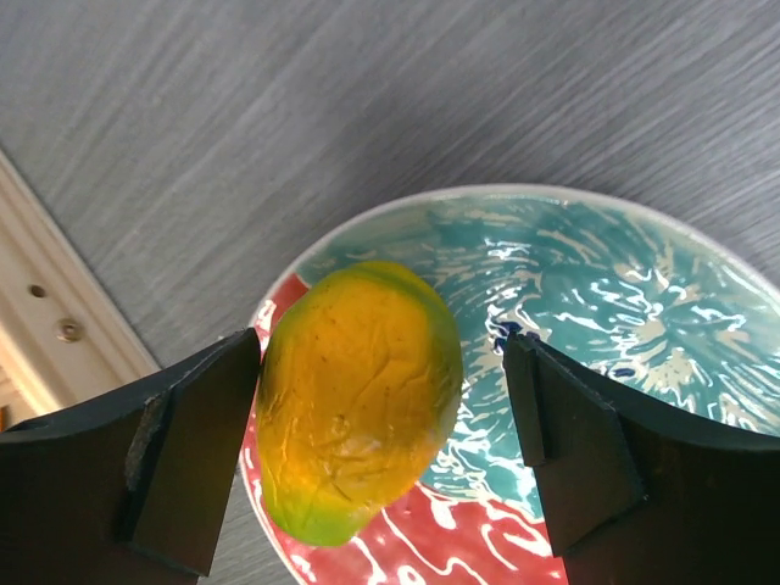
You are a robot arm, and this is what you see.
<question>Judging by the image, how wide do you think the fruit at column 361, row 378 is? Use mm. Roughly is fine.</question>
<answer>around 74 millimeters</answer>
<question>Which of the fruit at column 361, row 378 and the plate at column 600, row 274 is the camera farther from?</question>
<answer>the plate</answer>
